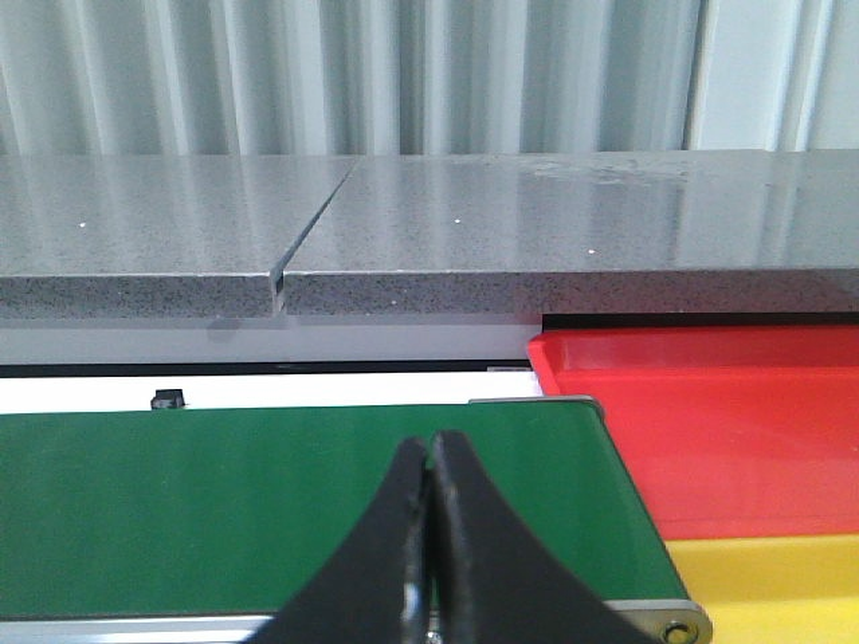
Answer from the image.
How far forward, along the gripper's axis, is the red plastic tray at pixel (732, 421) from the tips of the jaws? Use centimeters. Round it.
32
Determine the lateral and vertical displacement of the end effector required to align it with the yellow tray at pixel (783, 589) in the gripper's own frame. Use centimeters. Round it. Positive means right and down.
17, 17
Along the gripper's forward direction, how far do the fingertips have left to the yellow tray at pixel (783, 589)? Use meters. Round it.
0.15
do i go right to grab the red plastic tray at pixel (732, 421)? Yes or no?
Yes.
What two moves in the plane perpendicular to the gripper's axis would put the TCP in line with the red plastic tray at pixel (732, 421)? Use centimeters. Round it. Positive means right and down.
22, 17
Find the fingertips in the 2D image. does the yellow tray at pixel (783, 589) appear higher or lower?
Lower.
